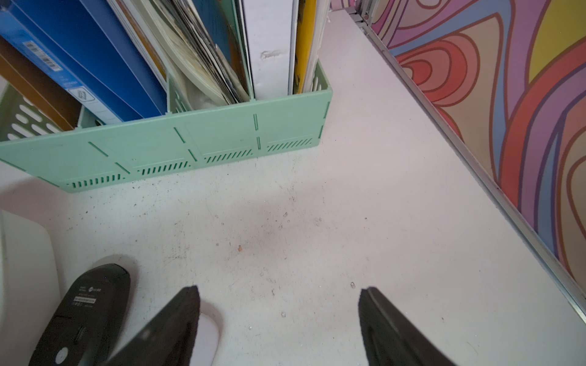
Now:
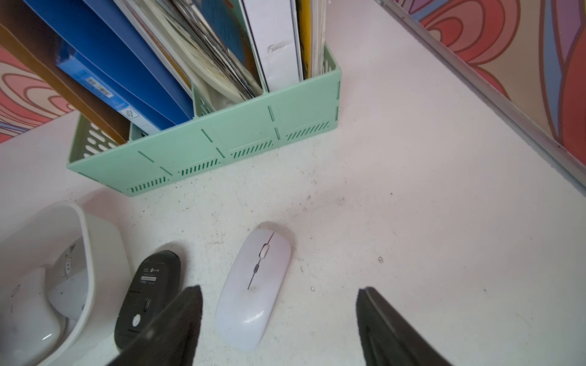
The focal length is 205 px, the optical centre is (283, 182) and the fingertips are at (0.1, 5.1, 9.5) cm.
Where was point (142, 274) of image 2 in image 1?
[76, 294]
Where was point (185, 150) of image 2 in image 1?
[150, 147]
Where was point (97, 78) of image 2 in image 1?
[40, 44]
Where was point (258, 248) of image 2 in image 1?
[227, 266]
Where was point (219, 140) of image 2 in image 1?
[194, 142]
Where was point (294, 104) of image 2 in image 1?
[281, 116]
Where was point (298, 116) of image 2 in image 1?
[283, 128]
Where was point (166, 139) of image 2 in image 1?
[128, 133]
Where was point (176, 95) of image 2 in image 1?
[147, 83]
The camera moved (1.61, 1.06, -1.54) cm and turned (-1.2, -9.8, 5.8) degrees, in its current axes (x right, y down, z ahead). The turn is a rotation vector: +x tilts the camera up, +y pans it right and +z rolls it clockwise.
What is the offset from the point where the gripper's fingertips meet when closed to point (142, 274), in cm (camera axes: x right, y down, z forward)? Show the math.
Same point in image 1: (76, 294)
Lens distortion: small
Corrected for the turn = (76, 294) rotated by (1.2, 9.8, -5.8) degrees = (148, 290)
Parallax in y = 290 - 274 = 16 px
Pixels from centre = 290 - 182 = 108 px
Depth = (focal length * move down - pixels from centre * move ahead) / parallax = (205 * 1.06 - 108 * (-1.54)) / 16 = (217.3 - (-166.32)) / 16 = 383.62 / 16 = 24.0 cm
Right of the camera ≈ -16.5 cm
Down from the camera ≈ 10.0 cm
From the fingertips = (right, down, depth) - fingertips = (-16.5, 10.0, 24.0) - (0.1, 5.1, 9.5) = (-16.6, 4.9, 14.5) cm
If I closed now, would that point be between the fingertips? no
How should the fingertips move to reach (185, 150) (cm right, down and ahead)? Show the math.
Same point in image 1: (150, 147)
Lens distortion: small
Corrected for the turn = (150, 147) rotated by (1.2, 9.8, -5.8) degrees = (192, 157)
Parallax in x = 192 - 185 = 7 px, too small to triangulate
Estimated depth ≈ 25.9 cm
Right of the camera ≈ -12.3 cm
Down from the camera ≈ -3.8 cm
From the fingertips = (right, down, depth) - fingertips = (-12.3, -3.8, 25.9) - (0.1, 5.1, 9.5) = (-12.4, -8.9, 16.4) cm
If I closed now, would that point be between the fingertips? no
